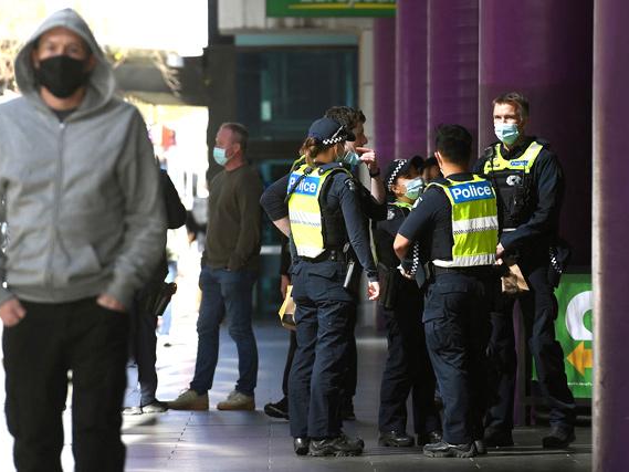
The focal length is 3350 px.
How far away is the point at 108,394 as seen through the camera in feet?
38.5

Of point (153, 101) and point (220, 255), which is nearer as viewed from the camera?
point (220, 255)

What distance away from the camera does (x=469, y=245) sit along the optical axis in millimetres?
17816

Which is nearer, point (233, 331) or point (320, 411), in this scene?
point (320, 411)

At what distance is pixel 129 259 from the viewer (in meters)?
11.7

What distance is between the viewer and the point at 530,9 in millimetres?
21505

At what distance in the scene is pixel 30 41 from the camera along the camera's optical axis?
11926 mm

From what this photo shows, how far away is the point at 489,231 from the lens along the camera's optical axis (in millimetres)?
17910

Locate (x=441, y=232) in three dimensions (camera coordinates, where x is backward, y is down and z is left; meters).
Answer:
(-17.86, -0.02, -0.68)

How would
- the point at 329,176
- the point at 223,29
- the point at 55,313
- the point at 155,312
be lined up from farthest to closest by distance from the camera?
the point at 223,29, the point at 155,312, the point at 329,176, the point at 55,313

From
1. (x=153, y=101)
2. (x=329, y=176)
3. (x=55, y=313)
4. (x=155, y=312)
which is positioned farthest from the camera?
(x=153, y=101)

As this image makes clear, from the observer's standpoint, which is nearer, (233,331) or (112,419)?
(112,419)

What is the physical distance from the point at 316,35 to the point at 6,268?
106 feet

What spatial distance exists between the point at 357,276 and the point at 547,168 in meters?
1.33

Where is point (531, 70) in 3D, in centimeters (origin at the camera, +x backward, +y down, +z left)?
(-2152, -106, -139)

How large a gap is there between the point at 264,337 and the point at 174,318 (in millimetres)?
7712

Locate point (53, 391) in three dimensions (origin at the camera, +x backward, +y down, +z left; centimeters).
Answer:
(-1189, 55, 93)

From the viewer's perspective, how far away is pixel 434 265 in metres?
18.0

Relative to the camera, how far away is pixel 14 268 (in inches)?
466

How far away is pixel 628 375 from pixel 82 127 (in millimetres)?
3399

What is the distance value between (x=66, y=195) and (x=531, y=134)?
10.1 meters

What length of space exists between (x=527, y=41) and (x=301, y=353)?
340 centimetres

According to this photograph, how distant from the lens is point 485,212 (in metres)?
17.9
